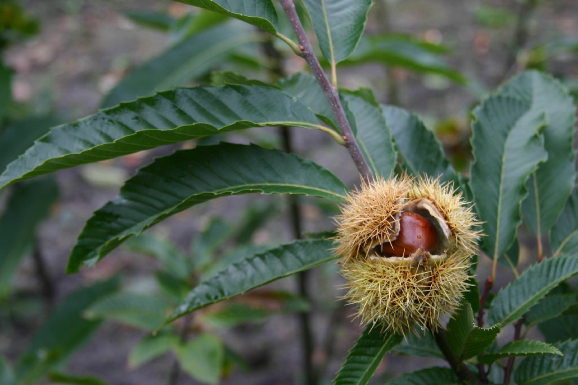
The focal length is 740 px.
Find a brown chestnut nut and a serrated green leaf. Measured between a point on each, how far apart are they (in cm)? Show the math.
Brown chestnut nut: pixel (412, 236), depth ≈ 30.3 cm
Serrated green leaf: pixel (194, 189), depth ≈ 32.9 cm
Offset in the image plane ≈ 9.5 cm
Depth offset = 32.9 − 30.3 = 2.6 cm
Straight-line distance = √(offset in the image plane² + depth offset²) = √(9.5² + 2.6²) = 9.8 cm
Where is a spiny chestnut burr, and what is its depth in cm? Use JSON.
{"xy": [406, 251], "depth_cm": 30.2}
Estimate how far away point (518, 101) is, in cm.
39.2
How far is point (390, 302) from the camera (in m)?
0.294
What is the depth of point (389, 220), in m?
0.306
